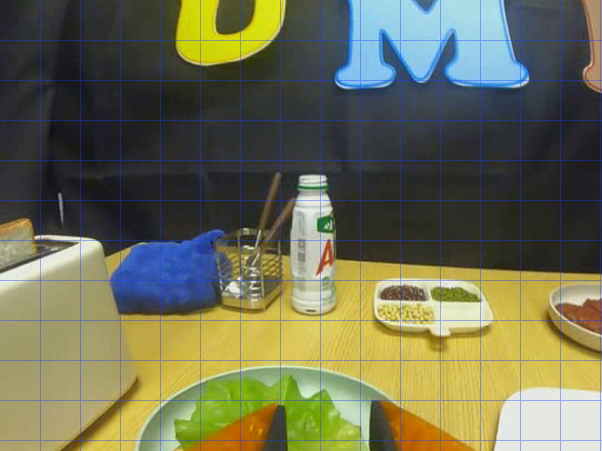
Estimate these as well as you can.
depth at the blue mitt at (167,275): 0.53 m
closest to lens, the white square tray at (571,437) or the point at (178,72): the white square tray at (571,437)
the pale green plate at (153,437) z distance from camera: 0.24 m
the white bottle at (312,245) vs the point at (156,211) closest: the white bottle at (312,245)
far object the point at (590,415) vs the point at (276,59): the point at (276,59)
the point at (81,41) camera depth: 0.86 m
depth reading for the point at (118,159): 0.88 m
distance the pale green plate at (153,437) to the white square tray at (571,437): 0.35 m
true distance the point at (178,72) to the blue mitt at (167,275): 0.55 m
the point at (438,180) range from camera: 0.67 m
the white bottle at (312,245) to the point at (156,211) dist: 0.52 m
